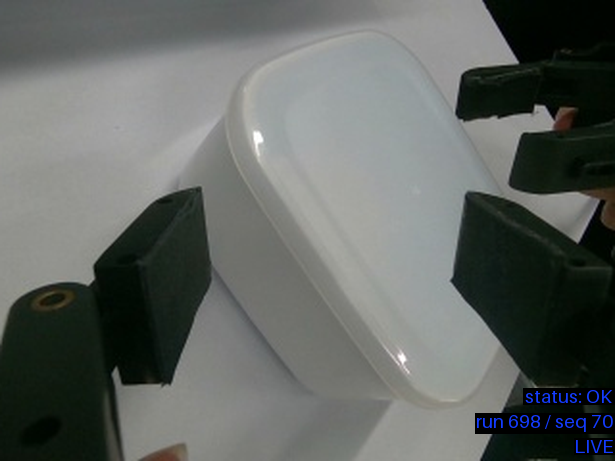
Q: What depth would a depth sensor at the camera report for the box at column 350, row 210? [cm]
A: around 12.2cm
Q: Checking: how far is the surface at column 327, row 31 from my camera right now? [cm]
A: around 25.6cm
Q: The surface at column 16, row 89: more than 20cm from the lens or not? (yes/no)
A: no
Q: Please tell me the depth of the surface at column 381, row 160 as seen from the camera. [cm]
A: around 14.0cm
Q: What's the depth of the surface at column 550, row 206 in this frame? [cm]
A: around 37.7cm
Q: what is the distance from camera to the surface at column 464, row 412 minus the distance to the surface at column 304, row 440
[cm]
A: around 6.1cm
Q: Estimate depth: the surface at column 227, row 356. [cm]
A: around 15.2cm
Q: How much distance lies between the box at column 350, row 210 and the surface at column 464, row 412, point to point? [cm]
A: around 15.9cm
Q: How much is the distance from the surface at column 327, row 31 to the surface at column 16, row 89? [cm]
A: around 17.9cm
